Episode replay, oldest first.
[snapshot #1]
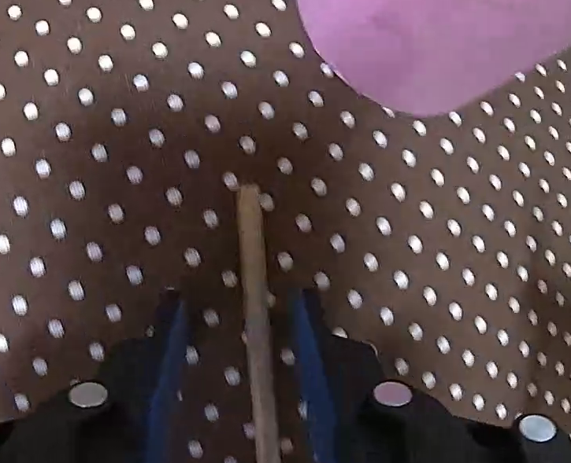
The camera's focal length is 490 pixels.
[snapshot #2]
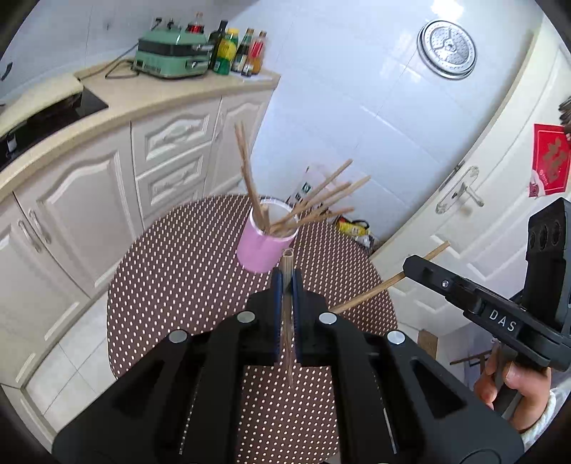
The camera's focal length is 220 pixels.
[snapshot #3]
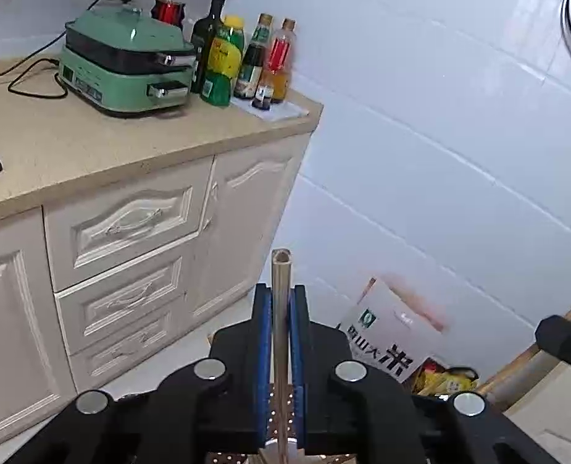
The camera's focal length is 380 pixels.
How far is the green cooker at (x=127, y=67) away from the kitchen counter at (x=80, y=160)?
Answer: 23.1 centimeters
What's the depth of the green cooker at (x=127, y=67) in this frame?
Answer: 67.3 centimeters
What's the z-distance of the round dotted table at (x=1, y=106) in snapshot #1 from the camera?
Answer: 12.1 centimeters
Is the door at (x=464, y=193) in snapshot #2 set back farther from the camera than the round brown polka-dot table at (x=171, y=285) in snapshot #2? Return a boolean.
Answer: True
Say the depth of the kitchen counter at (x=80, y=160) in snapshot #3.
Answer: 58.1 centimeters
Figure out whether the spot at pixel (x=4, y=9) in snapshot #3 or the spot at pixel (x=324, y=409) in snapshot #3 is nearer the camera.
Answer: The spot at pixel (x=324, y=409) in snapshot #3
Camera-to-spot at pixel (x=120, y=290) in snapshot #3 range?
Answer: 81.8 centimeters
